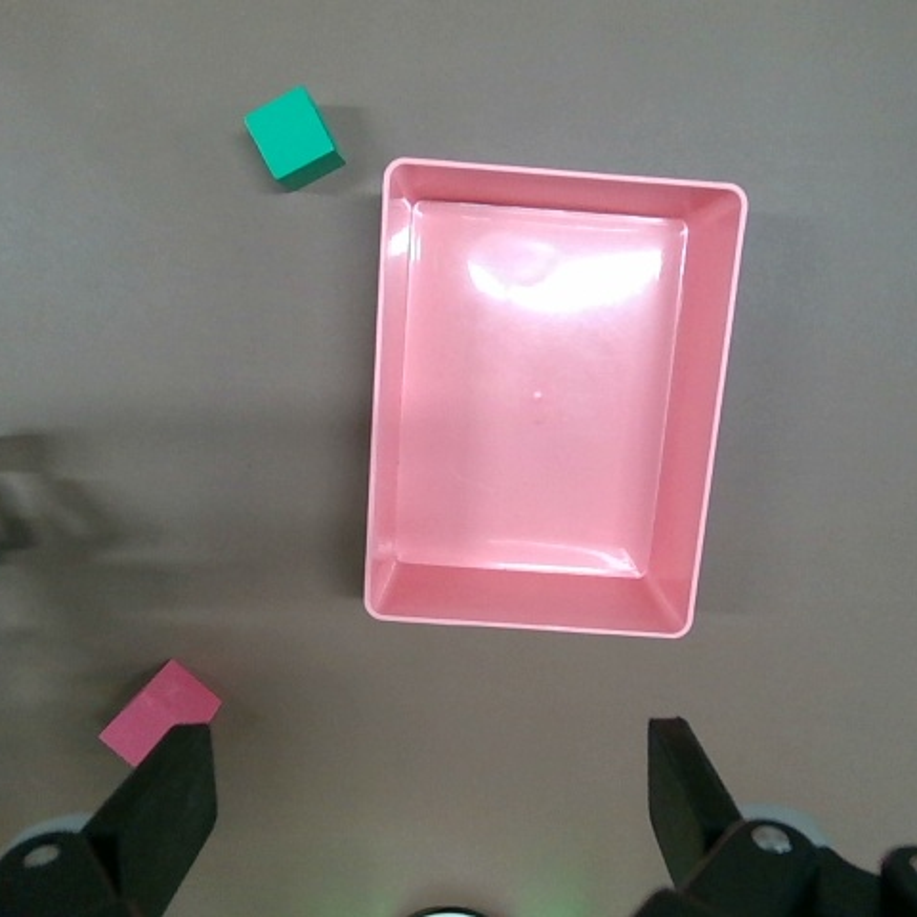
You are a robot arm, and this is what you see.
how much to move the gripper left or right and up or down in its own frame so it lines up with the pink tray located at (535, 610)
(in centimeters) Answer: 5.7 centimeters right; 10.2 centimeters down
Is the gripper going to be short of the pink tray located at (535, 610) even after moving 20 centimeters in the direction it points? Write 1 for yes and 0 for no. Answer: 1
